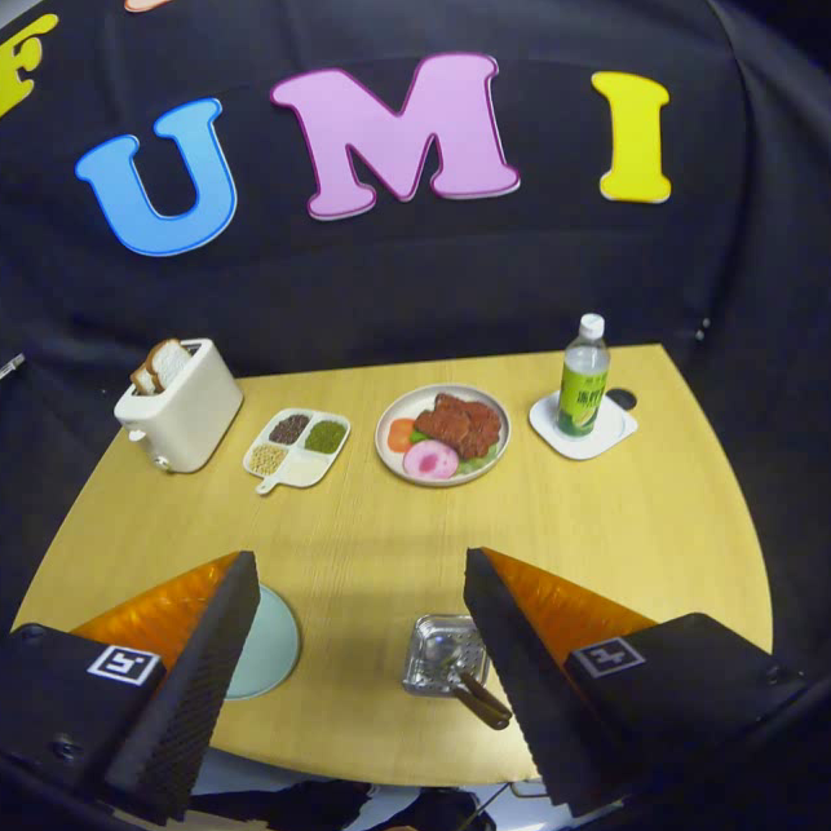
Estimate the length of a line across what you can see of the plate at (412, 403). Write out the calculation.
Physical size ≈ 20.8 cm
Edge pixels: (376, 435), (509, 435)
Size in pixels = 509 - 376 = 133 px
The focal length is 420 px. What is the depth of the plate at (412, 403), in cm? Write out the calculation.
Depth = focal length · physical size / size in pixels = 420 · 20.8 / 133 = 65.7 cm
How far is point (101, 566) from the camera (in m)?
0.552
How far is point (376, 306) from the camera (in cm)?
82.6
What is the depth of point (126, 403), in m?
0.656
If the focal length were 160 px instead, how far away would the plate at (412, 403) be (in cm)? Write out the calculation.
Depth = focal length · physical size / size in pixels = 160 · 20.8 / 133 = 25.0 cm
